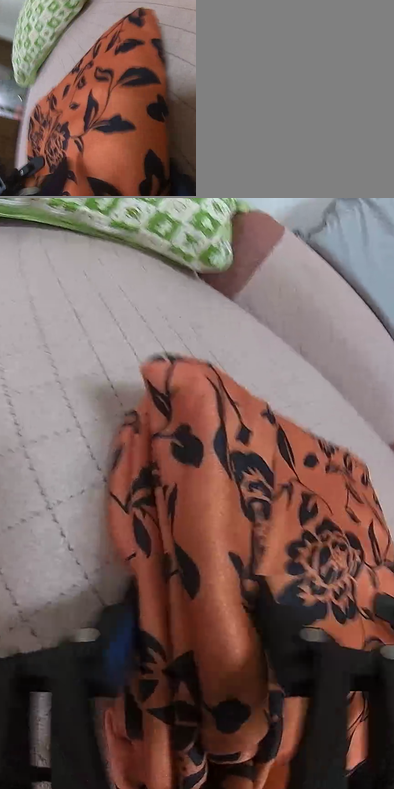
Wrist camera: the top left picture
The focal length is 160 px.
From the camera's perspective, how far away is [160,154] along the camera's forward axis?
0.087 meters

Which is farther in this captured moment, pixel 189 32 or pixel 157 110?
pixel 189 32

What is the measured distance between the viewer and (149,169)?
81mm

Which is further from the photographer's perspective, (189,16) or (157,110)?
(189,16)

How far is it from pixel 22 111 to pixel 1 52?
20.17 inches

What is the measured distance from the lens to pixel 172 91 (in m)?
0.126

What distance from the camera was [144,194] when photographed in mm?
75

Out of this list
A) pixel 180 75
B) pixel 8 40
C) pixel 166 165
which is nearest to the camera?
pixel 166 165

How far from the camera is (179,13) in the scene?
0.490 ft

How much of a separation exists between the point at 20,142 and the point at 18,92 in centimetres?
56.3

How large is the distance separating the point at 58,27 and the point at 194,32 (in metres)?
0.486

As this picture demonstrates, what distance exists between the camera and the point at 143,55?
0.130 metres

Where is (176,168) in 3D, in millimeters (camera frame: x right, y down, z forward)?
(55, 48, 93)

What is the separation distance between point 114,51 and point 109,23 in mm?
169

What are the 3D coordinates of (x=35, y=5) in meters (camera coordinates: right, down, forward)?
(-0.238, -0.344, 0.480)

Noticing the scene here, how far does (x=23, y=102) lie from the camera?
111.2cm

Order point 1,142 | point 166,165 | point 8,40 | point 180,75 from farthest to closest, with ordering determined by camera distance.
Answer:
1. point 8,40
2. point 1,142
3. point 180,75
4. point 166,165

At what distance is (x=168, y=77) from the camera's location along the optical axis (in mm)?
135

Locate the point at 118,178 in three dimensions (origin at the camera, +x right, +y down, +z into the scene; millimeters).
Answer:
(11, 46, 82)

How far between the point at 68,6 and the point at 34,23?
15.5 centimetres

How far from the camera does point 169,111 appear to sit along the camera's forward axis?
121 millimetres

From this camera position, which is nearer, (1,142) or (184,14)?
(184,14)

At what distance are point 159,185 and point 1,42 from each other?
1390 millimetres
